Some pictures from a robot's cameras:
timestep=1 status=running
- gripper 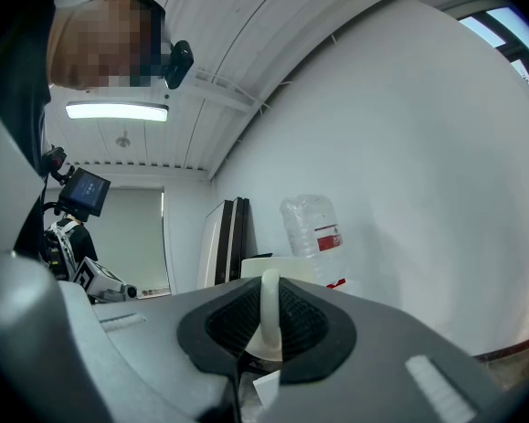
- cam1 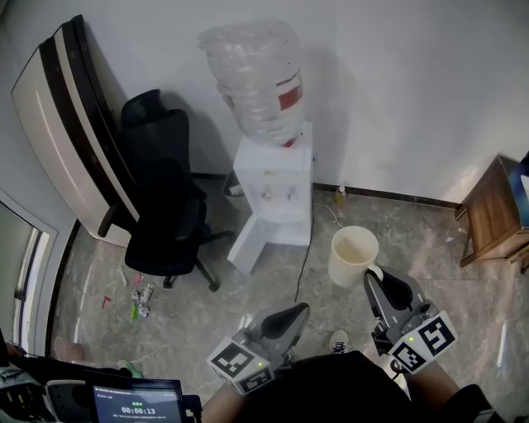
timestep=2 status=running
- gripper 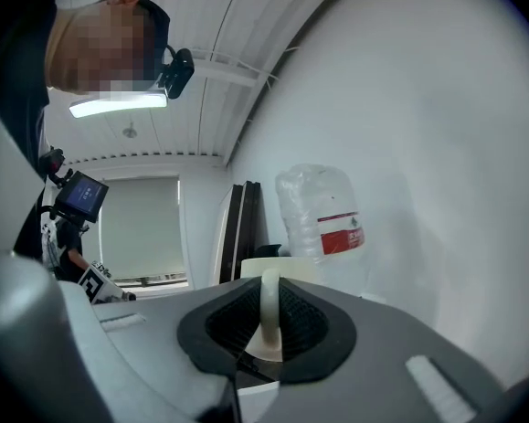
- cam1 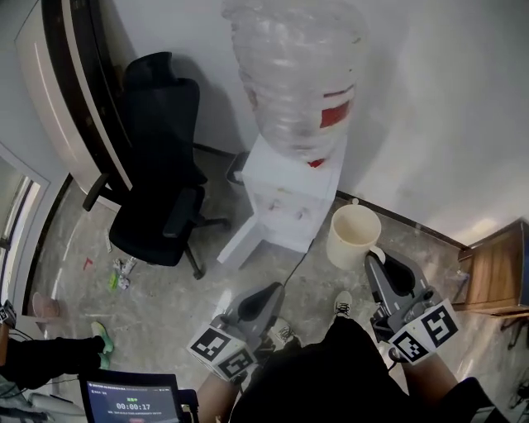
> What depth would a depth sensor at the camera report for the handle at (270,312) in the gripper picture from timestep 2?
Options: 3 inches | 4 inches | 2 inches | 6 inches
4 inches
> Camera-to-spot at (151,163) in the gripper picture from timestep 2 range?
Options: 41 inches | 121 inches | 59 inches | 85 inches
85 inches
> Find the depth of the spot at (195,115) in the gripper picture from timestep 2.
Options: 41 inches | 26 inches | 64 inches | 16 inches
64 inches
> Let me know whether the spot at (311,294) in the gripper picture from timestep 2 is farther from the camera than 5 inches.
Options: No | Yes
No
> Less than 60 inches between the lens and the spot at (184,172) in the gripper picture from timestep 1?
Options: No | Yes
No
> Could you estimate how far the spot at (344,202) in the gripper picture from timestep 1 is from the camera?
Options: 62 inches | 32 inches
32 inches
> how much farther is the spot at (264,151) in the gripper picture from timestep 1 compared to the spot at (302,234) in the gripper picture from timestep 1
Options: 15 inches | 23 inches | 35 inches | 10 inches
35 inches
